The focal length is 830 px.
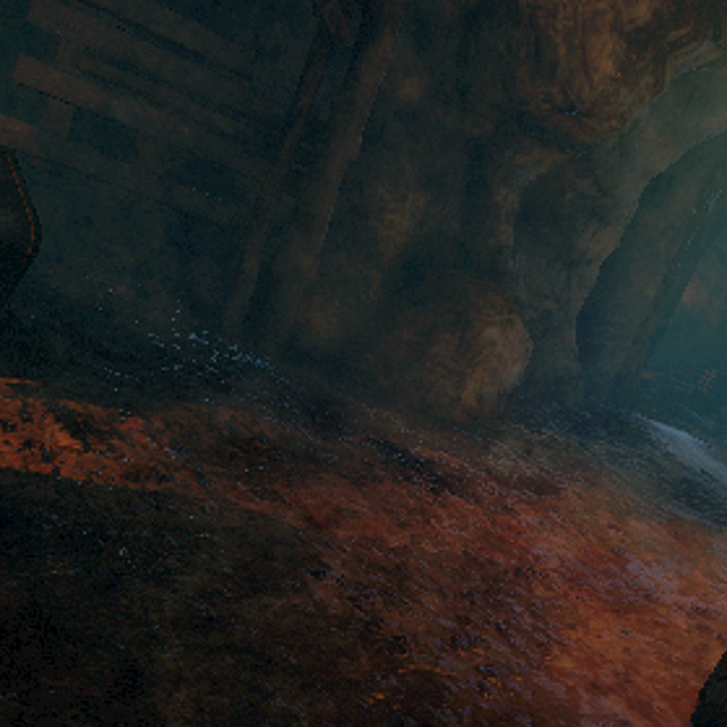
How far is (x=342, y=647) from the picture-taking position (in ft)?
13.0

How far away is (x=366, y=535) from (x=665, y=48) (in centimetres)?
681

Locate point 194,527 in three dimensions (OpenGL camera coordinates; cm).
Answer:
(-92, -92, -457)

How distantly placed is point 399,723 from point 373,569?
54.9 inches

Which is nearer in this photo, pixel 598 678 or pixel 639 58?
pixel 598 678

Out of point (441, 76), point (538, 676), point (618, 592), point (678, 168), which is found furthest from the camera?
point (678, 168)

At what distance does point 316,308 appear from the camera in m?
9.10

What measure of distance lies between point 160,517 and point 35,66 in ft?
16.2

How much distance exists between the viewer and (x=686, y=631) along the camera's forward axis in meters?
5.77

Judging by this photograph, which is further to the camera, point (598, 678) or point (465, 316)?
point (465, 316)

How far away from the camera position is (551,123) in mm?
9896

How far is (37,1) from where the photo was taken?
7715mm

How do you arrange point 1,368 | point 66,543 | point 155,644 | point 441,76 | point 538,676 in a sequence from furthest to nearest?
point 441,76 → point 1,368 → point 538,676 → point 66,543 → point 155,644

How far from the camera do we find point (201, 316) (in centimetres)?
897

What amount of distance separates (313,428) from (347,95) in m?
3.20

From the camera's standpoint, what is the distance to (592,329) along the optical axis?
47.0ft

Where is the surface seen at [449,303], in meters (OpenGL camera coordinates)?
(1.02, 0.62, -9.75)

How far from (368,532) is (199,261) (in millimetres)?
4802

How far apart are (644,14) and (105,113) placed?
536 centimetres

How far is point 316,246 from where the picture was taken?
853cm

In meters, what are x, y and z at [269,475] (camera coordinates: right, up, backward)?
(-0.63, -0.80, -5.73)

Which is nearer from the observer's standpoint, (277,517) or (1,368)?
(277,517)

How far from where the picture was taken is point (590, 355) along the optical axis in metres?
14.4
